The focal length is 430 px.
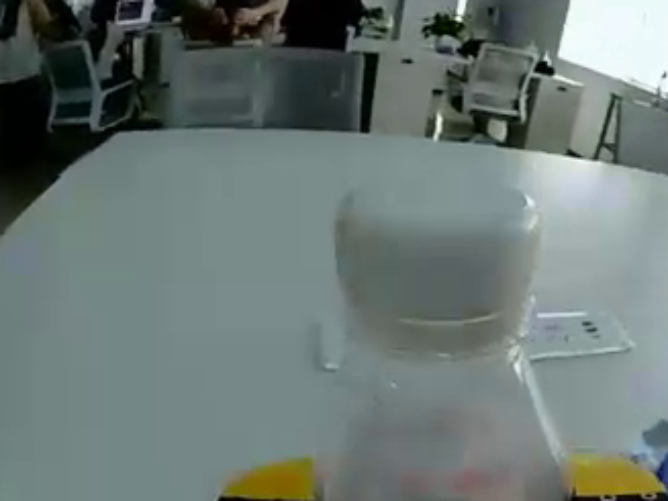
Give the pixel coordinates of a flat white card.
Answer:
(575, 332)

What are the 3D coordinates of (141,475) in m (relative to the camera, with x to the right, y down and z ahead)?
(-0.131, 0.135, 0.228)

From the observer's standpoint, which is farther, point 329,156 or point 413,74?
point 413,74

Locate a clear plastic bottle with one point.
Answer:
[436,459]

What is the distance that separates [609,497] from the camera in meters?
0.065

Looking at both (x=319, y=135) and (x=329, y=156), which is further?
(x=319, y=135)

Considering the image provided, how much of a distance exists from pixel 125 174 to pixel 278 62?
1.417 feet

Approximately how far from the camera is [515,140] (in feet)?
10.133

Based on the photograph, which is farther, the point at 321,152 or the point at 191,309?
the point at 321,152

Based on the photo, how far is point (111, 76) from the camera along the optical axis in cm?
229.9

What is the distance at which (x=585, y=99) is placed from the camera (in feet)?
10.554

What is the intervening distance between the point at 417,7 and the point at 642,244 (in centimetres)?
548.7

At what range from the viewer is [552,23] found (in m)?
3.766

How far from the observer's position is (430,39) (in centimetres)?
316.8

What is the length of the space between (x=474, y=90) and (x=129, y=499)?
3192 mm

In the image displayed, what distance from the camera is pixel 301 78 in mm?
893

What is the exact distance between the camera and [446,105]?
3.100 meters

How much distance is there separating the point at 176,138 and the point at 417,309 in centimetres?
81.5

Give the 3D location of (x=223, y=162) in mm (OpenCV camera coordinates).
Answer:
(-182, -139, 672)
